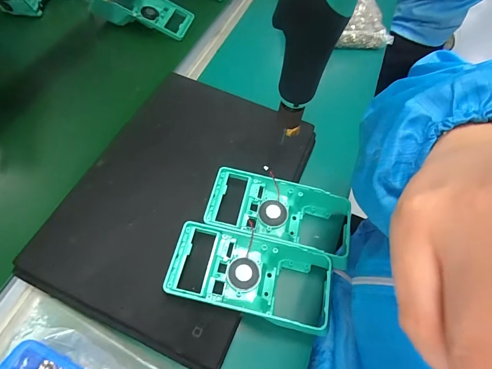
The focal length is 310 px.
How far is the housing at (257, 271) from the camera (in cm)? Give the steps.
Edges: (173, 254), (329, 296)
Physical size ≈ 17.6 cm
Size in the image = sqrt((329 - 173)^2 + (296 - 254)^2) = 162 px
Distance from the camera = focal length * physical size / size in the image = 310 * 17.6 / 162 = 33.7 cm
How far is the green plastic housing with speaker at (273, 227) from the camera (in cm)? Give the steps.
Edges: (212, 188), (349, 236)
Physical size ≈ 17.8 cm
Size in the image = sqrt((349 - 212)^2 + (236 - 188)^2) = 145 px
Distance from the camera = focal length * physical size / size in the image = 310 * 17.8 / 145 = 38.1 cm
